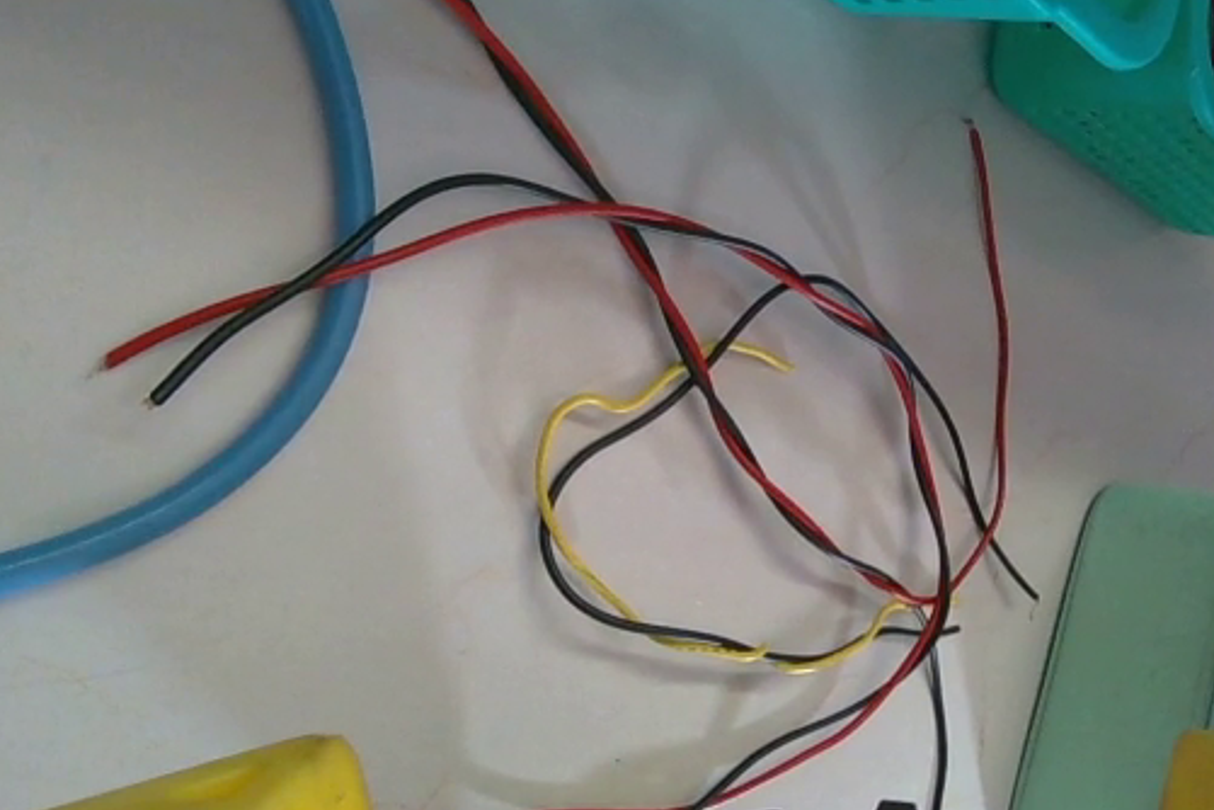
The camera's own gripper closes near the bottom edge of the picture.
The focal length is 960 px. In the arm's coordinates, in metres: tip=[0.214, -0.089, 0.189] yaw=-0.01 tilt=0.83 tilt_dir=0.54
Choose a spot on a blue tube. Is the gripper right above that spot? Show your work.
Blue tube: pixel (350, 168)
Spot straight below the gripper: (252, 556)
Error right in the image ≈ 0.023 m
Error up in the image ≈ 0.092 m
Image right, in the arm's axes = (cos(yaw), sin(yaw)) = (cos(-0.01), sin(-0.01)) = (1.000, -0.010)
Image up, in the arm's axes = (-sin(yaw), cos(yaw)) = (0.010, 1.000)
Move = error right * image right + error up * image up = 0.023 * (1.000, -0.010) + 0.092 * (0.010, 1.000) = (0.024, 0.092) m
New position = tip + move = (0.214, -0.089) + (0.024, 0.092) = (0.238, 0.003) m
Length of the move = sqrt(0.024^2 + 0.092^2) = 0.095 m
Lined up (within 0.02 m)? 0.095 >= 0.02, so no
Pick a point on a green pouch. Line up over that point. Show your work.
Green pouch: pixel (1205, 670)
Spot straight below the gripper: (252, 556)
Error right in the image ≈ 0.355 m
Error up in the image ≈ -0.089 m
Image right, in the arm's axes = (cos(yaw), sin(yaw)) = (cos(-0.01), sin(-0.01)) = (1.000, -0.010)
Image up, in the arm's axes = (-sin(yaw), cos(yaw)) = (0.010, 1.000)
Move = error right * image right + error up * image up = 0.355 * (1.000, -0.010) + (-0.089) * (0.010, 1.000) = (0.354, -0.093) m
New position = tip + move = (0.214, -0.089) + (0.354, -0.093) = (0.568, -0.182) m
Length of the move = sqrt(0.354^2 + (-0.093)^2) = 0.366 m
Already lined up (within 0.02 m)? 0.366 >= 0.02, so no
